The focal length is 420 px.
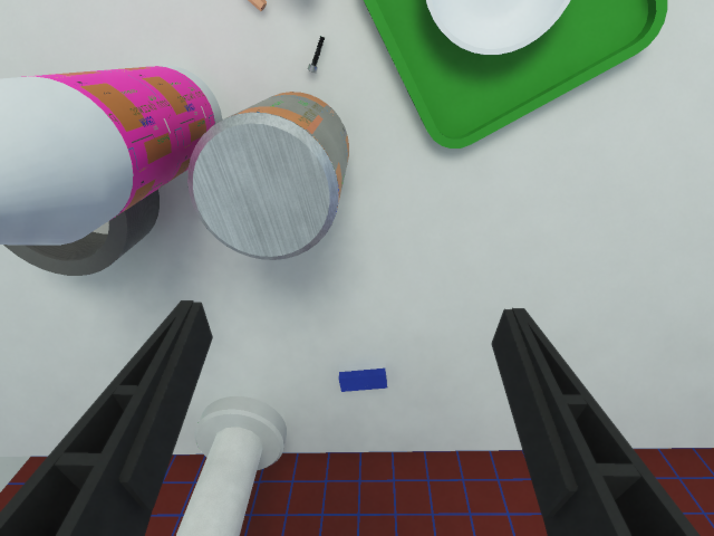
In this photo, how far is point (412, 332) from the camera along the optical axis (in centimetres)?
36.9

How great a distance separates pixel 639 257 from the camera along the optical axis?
0.328 metres

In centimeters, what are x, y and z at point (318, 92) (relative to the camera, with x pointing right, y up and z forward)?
(-2.6, 11.8, 28.0)

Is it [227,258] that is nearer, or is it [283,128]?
[283,128]

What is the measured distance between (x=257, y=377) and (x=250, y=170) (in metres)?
0.260

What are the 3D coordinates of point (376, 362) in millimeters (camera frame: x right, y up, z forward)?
(18, -88, 387)

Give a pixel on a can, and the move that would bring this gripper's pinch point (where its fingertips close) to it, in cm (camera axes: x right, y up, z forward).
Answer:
(271, 175), offset (-3.9, 5.7, 9.1)

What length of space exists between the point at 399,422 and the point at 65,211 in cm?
35.5

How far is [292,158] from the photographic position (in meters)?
0.191

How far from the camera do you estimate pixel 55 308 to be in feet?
1.217

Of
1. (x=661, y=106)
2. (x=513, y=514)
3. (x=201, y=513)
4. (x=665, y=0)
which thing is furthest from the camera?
(x=513, y=514)

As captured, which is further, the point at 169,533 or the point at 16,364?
the point at 169,533

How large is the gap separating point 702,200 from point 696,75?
0.090m

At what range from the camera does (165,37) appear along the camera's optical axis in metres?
0.268

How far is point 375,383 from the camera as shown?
1.269 feet

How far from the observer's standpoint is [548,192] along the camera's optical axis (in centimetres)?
30.6

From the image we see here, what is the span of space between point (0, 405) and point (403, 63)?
1.679 feet

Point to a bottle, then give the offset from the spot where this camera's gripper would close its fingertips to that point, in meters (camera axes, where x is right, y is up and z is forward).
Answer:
[93, 146], offset (-0.099, 0.060, 0.053)

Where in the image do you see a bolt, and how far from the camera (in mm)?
(316, 56), 266 mm

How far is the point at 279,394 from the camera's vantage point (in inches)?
16.15

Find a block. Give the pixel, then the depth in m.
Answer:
(363,380), 0.385 m
